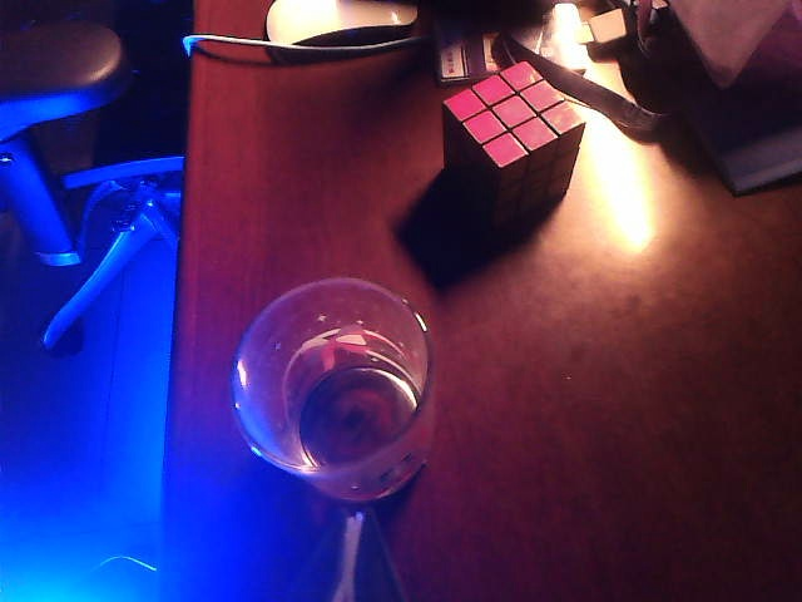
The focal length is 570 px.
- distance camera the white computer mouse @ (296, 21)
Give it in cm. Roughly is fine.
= 43
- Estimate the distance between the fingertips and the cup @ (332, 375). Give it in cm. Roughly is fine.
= 20
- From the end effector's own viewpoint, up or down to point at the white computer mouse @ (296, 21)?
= up
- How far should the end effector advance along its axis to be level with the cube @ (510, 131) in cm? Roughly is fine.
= 25
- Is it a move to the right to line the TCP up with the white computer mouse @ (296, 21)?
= no
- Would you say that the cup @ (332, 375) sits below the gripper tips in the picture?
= no
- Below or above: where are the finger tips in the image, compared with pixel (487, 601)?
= above
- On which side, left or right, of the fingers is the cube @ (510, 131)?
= right
